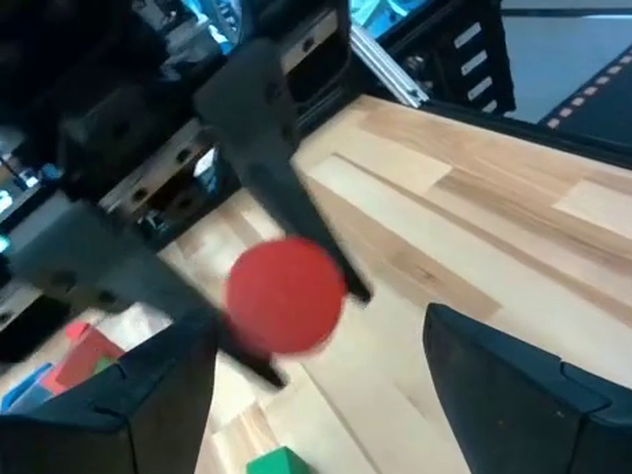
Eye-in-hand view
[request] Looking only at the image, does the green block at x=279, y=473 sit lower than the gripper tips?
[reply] yes
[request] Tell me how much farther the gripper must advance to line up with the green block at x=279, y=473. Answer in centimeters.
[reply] 10.6
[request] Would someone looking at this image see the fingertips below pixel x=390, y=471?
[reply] no
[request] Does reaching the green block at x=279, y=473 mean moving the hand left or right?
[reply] left
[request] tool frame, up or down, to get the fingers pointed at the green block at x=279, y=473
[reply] down
